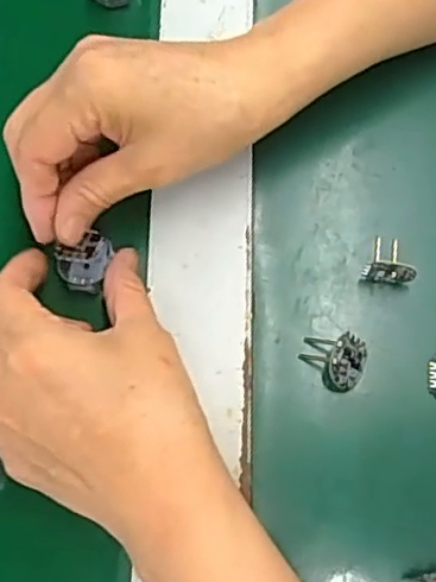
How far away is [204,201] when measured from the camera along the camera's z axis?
0.351 metres

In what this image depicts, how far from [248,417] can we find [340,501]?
0.053 m

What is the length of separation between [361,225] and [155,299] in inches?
4.12

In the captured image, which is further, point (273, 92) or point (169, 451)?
point (273, 92)

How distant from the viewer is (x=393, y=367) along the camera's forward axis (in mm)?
324

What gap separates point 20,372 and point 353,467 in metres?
0.146

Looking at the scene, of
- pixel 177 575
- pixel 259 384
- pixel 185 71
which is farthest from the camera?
pixel 259 384

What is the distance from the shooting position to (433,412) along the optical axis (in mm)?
318

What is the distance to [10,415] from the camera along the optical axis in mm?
284

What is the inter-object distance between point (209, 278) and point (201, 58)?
3.93 inches

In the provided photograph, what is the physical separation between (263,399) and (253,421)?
0.034 feet

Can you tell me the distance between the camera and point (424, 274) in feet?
1.103

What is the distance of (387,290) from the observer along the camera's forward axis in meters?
0.335

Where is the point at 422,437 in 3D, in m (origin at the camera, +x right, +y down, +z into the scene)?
(0.090, 0.064, 0.315)

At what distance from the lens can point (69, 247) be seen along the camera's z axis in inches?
13.31

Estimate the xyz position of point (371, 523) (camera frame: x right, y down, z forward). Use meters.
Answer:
(0.066, 0.099, 0.311)

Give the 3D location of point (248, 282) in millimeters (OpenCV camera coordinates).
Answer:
(15, -4, 341)

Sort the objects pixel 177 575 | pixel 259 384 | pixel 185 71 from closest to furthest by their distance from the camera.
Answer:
pixel 177 575
pixel 185 71
pixel 259 384

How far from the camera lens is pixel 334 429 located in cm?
32.0

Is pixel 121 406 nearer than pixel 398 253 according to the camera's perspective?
Yes

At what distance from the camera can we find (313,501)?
0.315 metres

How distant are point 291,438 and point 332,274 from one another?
7.8cm

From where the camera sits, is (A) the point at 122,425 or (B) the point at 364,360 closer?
(A) the point at 122,425
